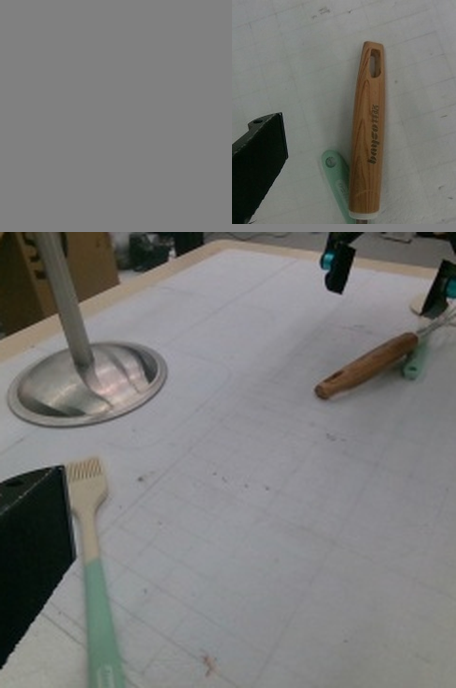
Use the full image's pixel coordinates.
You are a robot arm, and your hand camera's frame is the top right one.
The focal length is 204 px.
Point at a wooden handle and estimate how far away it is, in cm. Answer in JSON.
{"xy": [370, 135], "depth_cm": 13.3}
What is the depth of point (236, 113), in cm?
16.0
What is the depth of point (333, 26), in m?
0.161
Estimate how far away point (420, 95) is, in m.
0.151
